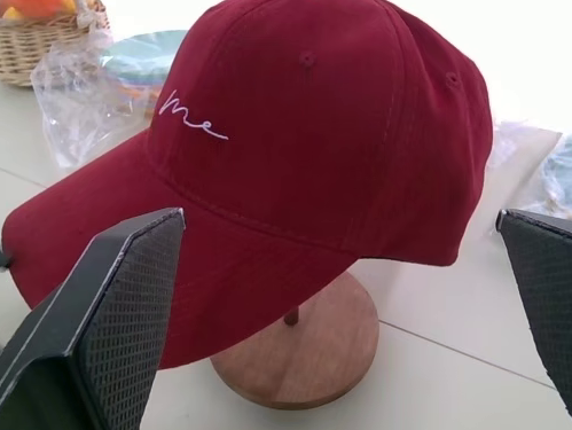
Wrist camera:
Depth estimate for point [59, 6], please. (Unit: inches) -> 25.2 inches.
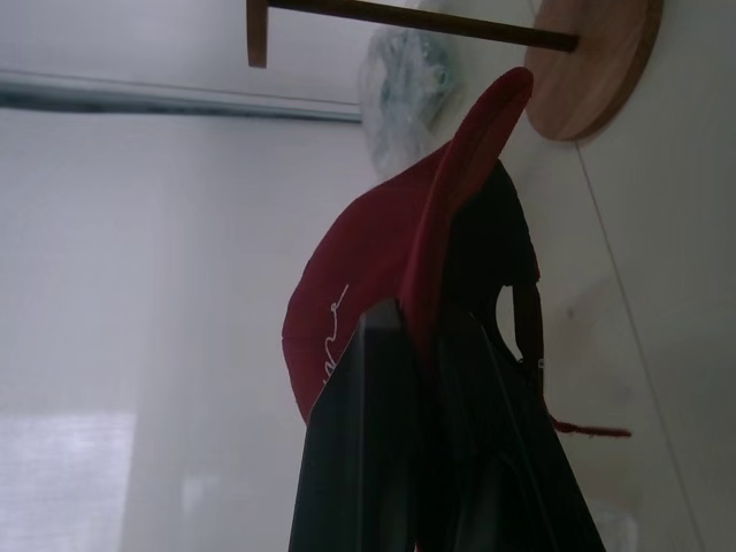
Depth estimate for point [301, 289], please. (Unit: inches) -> 6.9 inches.
